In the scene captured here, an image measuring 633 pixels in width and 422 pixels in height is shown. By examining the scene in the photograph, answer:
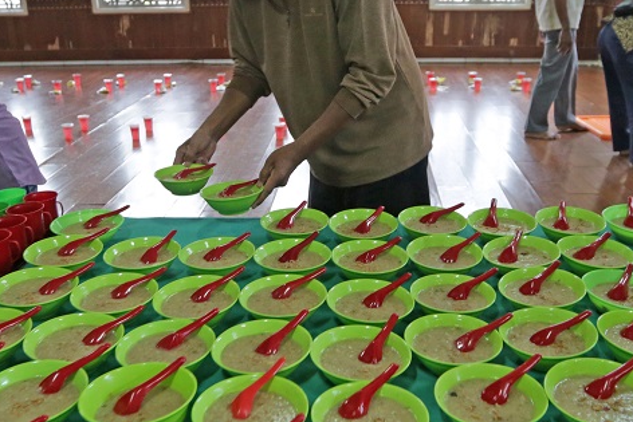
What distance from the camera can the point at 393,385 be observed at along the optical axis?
957mm

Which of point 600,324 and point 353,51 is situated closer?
point 600,324

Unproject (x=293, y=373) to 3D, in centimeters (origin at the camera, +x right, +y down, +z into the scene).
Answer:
(-4, 25, 100)

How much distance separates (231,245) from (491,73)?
633 cm

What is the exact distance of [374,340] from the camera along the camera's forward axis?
40.0 inches

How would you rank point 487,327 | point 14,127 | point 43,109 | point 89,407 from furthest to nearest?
point 43,109 > point 14,127 > point 487,327 > point 89,407

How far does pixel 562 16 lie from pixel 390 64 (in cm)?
338

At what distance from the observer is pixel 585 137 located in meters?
4.60

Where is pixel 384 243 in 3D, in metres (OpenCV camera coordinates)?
(0.15, 0.07, 1.38)

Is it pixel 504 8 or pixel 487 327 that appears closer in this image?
pixel 487 327

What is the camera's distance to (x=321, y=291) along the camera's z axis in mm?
1202

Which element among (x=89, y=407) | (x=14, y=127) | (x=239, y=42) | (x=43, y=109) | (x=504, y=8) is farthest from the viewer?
(x=504, y=8)

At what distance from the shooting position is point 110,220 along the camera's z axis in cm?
154

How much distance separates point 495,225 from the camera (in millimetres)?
1480

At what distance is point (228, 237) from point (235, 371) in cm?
52

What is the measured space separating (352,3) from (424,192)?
2.01 ft

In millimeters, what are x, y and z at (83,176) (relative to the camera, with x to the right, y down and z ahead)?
(-1465, -221, 3929)

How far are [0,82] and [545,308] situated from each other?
7.21 metres

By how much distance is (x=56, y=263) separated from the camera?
135 centimetres

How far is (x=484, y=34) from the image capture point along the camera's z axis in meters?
7.66

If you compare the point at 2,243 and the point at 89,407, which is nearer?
the point at 89,407

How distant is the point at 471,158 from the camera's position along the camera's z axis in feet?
13.6

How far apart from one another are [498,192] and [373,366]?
2.73 meters
